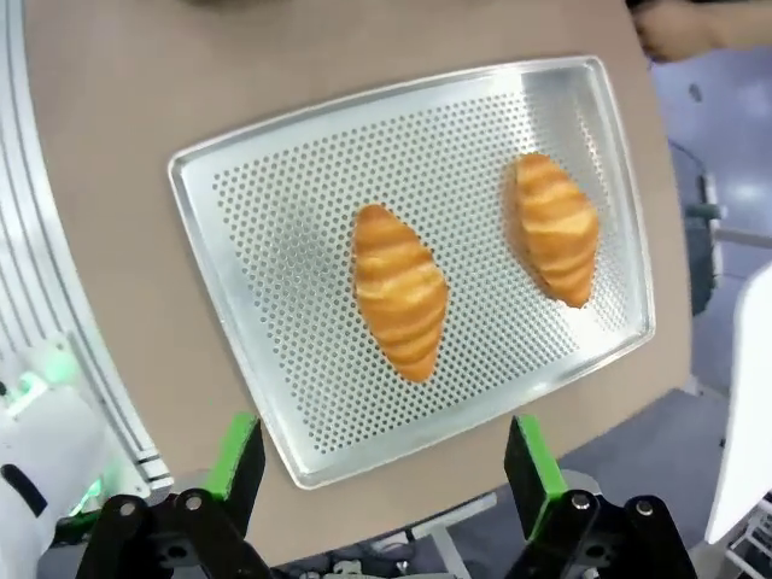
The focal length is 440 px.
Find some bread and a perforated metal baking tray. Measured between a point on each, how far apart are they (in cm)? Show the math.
Bread: at (401, 288), depth ≈ 31.2 cm
Perforated metal baking tray: at (272, 192), depth ≈ 32.4 cm
Difference across the image ≈ 12.4 cm
Depth difference = 32.4 - 31.2 = 1.2 cm
Straight-line distance = √(difference across the image² + depth difference²) = √(12.4² + 1.2²) = 12.5 cm
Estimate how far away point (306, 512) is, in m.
0.389
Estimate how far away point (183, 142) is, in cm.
30.2
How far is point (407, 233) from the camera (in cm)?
32.1
